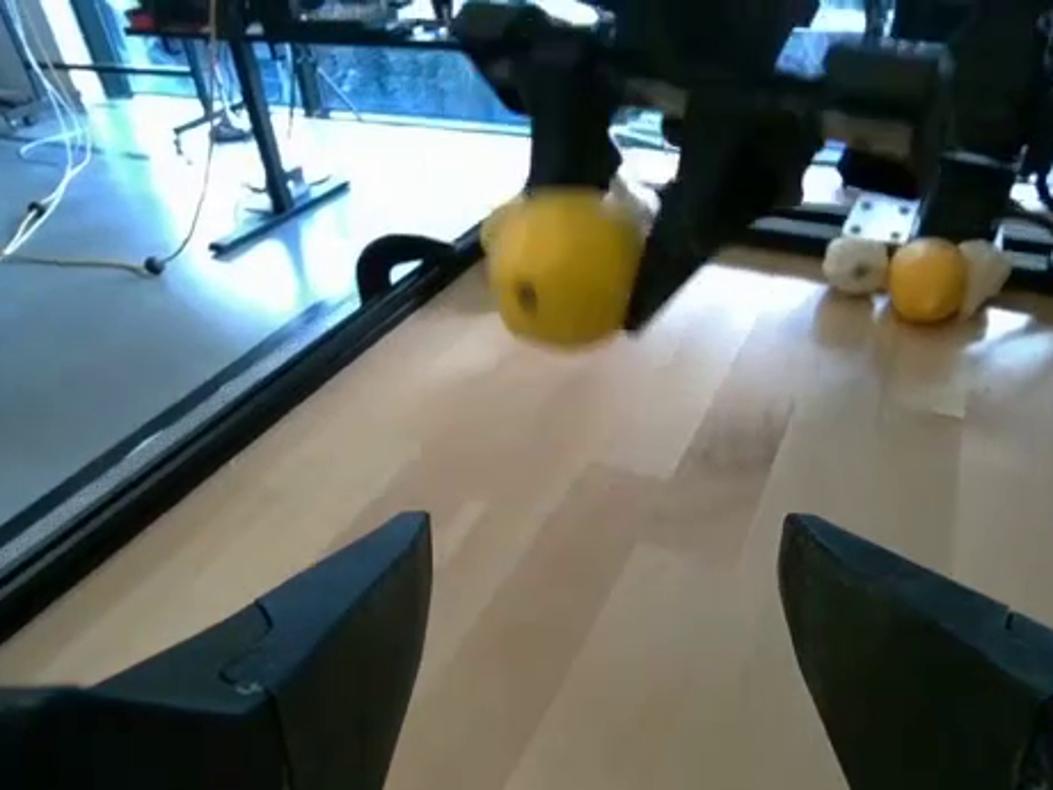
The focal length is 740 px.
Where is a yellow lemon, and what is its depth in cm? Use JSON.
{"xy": [564, 250], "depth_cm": 21.7}
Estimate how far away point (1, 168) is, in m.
3.519
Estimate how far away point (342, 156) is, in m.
3.449
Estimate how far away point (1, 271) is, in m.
2.655
